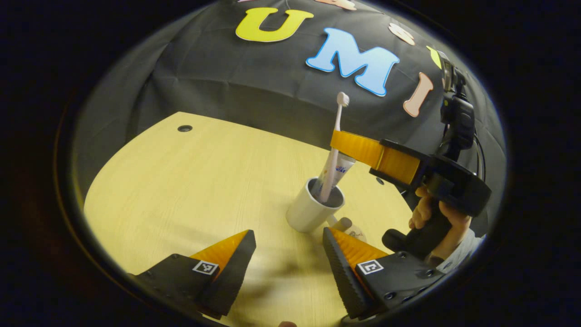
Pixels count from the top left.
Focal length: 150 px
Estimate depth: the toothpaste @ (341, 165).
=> 20.4 cm or so.
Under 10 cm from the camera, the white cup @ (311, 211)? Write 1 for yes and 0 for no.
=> 0
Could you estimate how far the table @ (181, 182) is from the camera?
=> 28.5 cm or so.
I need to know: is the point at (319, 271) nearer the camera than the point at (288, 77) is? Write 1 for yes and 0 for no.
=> 1
